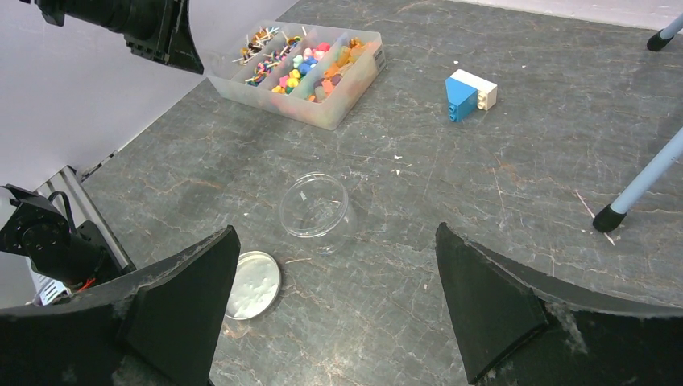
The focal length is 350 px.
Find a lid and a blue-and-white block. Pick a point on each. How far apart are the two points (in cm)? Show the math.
Lid: pixel (257, 281), depth ≈ 42.7 cm
Blue-and-white block: pixel (461, 92), depth ≈ 46.3 cm
Offset across the image ≈ 35.8 cm
Depth offset = 46.3 − 42.7 = 3.6 cm
Distance = √(offset across the image² + depth offset²) = √(35.8² + 3.6²) = 36.0 cm
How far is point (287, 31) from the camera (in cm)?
66.2
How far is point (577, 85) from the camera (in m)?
0.454
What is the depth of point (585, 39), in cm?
49.6
